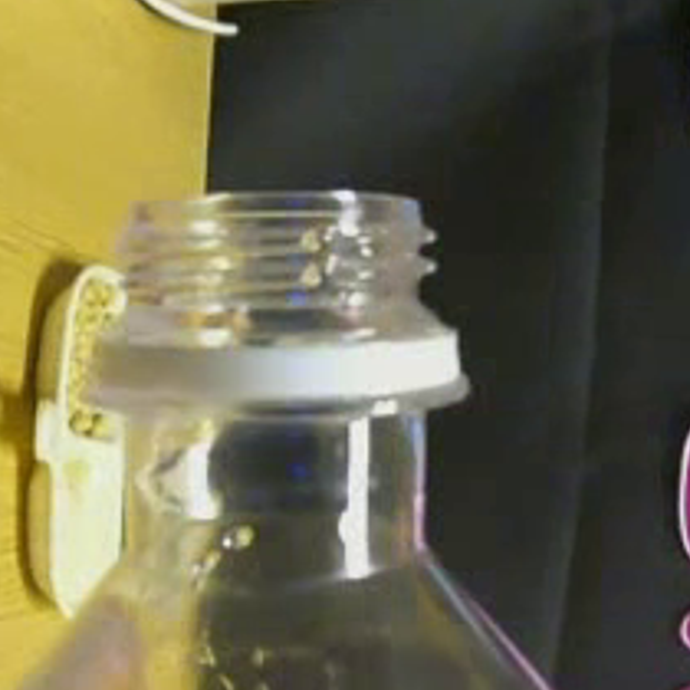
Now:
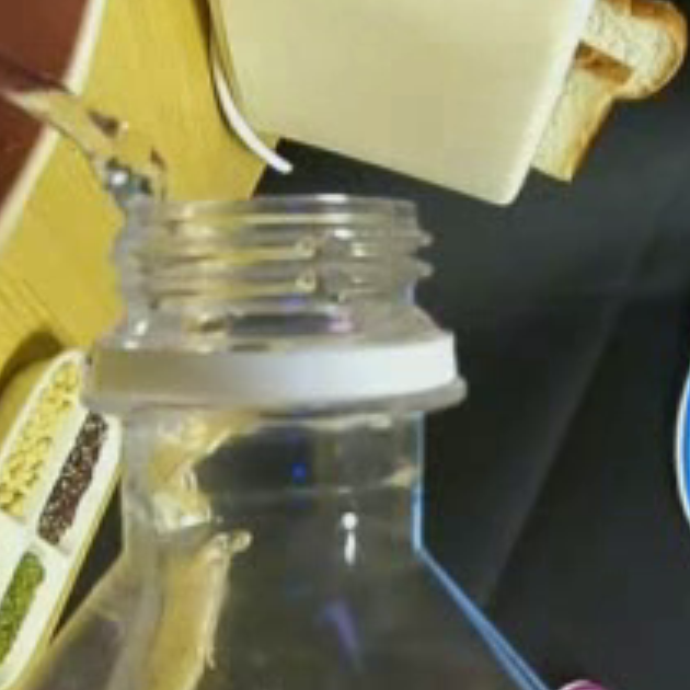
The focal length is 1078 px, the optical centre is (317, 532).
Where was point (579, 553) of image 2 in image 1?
[663, 278]
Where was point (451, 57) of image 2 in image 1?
out of view
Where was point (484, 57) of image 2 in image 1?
out of view
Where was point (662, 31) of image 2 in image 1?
out of view
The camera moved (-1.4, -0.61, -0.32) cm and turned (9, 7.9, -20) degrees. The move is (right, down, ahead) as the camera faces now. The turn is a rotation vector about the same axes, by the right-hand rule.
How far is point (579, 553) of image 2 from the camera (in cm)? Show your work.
Same point in image 1: (663, 278)
Lens distortion: too large to triangulate
Depth by eye ~ 74.9 cm
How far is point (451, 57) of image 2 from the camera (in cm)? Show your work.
Same point in image 1: out of view, so can't triangulate
Depth by eye ~ 41.9 cm
